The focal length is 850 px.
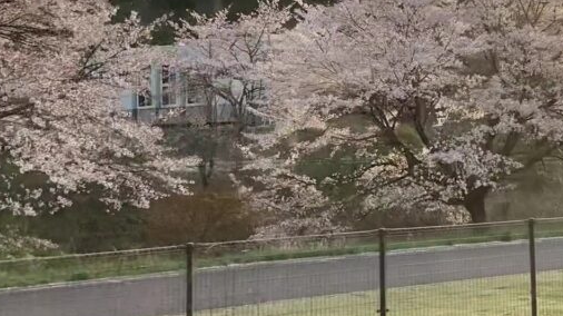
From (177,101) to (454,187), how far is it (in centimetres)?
1835

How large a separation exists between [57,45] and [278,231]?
898 cm

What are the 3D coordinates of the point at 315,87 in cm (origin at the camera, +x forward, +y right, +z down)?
(2540, 102, -212)

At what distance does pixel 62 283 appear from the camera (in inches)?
416

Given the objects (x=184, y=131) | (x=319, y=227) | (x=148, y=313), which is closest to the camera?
(x=148, y=313)

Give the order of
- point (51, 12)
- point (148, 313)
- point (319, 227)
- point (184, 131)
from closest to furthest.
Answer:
point (148, 313), point (51, 12), point (319, 227), point (184, 131)

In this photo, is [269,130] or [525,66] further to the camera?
[269,130]

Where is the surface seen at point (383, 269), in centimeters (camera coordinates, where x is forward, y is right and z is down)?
(753, 89, 98)

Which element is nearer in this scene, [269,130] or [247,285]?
[247,285]

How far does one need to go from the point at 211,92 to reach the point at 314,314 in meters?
28.8

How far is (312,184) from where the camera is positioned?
84.9ft

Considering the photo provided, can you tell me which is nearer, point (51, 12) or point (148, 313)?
point (148, 313)

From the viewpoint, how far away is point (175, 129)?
3278 centimetres

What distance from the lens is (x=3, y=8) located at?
17.6 meters

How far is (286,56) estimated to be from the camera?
26975 mm

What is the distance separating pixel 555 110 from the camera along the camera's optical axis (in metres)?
25.4

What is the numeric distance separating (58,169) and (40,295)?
9377 millimetres

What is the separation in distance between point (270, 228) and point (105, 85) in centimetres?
675

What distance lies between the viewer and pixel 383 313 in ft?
24.5

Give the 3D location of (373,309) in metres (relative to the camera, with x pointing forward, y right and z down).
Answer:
(8.60, 0.92, 1.51)

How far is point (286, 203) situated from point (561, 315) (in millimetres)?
15654

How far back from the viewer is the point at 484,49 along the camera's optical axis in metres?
25.9

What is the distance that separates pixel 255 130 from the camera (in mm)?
32245
